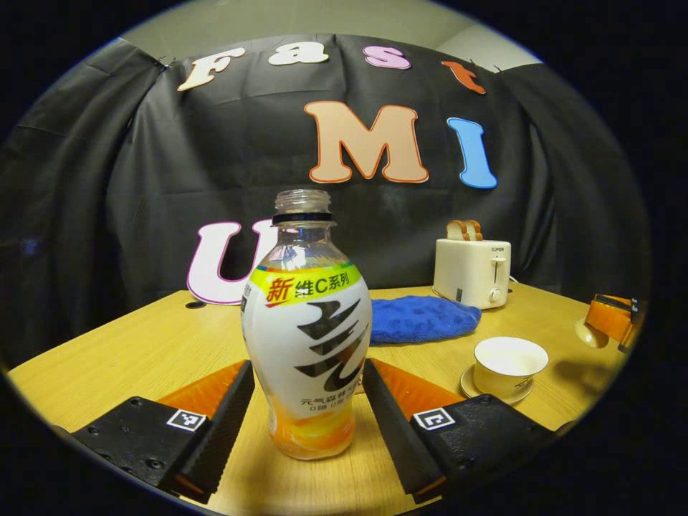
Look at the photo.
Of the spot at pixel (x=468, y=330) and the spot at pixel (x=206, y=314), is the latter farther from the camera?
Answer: Yep
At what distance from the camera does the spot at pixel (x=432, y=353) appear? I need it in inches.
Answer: 12.0
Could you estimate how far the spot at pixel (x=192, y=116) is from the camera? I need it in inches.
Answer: 22.7
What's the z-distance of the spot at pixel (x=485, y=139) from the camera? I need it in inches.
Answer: 24.8
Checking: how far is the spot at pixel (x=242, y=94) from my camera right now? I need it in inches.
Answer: 22.5
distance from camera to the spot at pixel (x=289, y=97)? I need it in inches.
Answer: 23.0
